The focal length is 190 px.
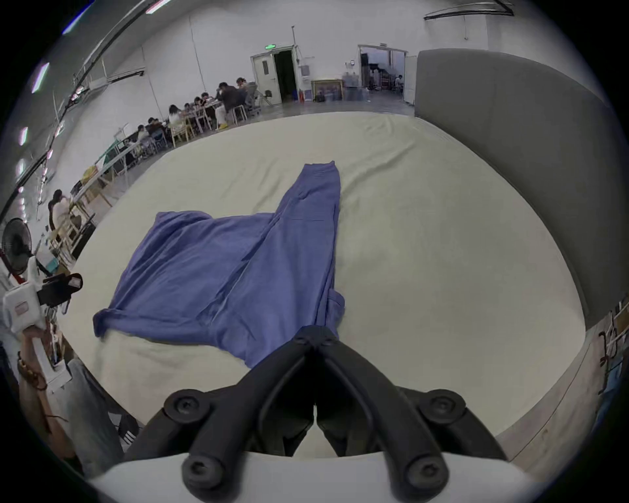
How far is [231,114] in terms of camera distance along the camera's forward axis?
3.532 m

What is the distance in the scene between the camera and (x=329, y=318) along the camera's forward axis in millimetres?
228

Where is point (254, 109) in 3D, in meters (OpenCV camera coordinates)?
(-1.713, -4.076, 4.147)

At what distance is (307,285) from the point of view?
0.849 ft

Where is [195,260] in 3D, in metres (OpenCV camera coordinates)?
(-0.222, 0.016, 0.303)

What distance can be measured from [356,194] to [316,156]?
0.235m

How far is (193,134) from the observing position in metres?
3.888

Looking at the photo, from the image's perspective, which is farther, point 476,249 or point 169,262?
point 169,262

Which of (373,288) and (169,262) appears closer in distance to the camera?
(373,288)

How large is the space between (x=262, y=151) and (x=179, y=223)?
0.415 m

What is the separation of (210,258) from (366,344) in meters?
0.288

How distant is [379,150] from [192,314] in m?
0.649

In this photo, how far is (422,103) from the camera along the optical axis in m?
0.801

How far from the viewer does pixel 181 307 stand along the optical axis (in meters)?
0.248

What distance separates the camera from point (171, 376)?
0.183 m

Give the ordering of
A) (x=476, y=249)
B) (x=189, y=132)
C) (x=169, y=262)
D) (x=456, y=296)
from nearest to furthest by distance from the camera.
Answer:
(x=456, y=296)
(x=476, y=249)
(x=169, y=262)
(x=189, y=132)

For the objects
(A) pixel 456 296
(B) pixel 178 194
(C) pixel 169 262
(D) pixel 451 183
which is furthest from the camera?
(B) pixel 178 194

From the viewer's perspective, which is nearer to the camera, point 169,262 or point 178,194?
point 169,262

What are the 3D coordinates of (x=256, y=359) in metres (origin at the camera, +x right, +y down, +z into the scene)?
(-0.073, 0.135, 0.203)

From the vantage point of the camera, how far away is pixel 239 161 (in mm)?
578

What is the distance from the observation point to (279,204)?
37.9cm

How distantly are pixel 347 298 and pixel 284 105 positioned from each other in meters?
6.843

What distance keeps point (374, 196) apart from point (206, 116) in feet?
18.527
